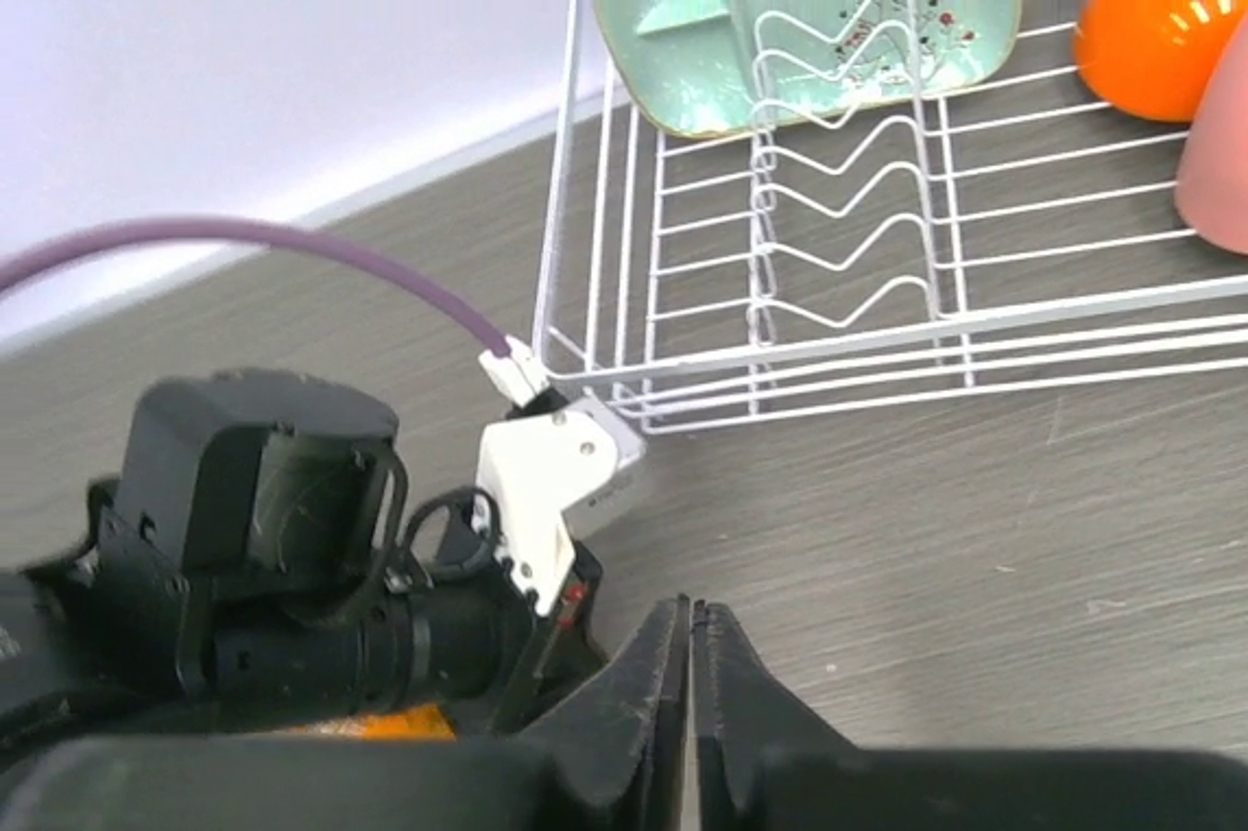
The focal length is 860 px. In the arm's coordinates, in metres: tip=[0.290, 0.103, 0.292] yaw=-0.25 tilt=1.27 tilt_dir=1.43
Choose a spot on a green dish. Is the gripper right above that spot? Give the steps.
Green dish: at (710, 66)
Going straight down, the gripper lands at: (904, 773)
Error right in the image ≈ -0.068 m
Error up in the image ≈ 0.387 m
Image right, in the arm's axes = (cos(yaw), sin(yaw)) = (cos(-0.25), sin(-0.25)) = (0.969, -0.247)
Image up, in the arm's axes = (-sin(yaw), cos(yaw)) = (0.247, 0.969)
Move = error right × image right + error up × image up = -0.068 × (0.969, -0.247) + 0.387 × (0.247, 0.969) = (0.030, 0.392) m
Goal = tip + move = (0.290, 0.103) + (0.030, 0.392) = (0.320, 0.495) m
Distance to move = √(0.030² + 0.392²) = 0.393 m
Lined up (within 0.02 m)? 0.393 ≥ 0.02, so no
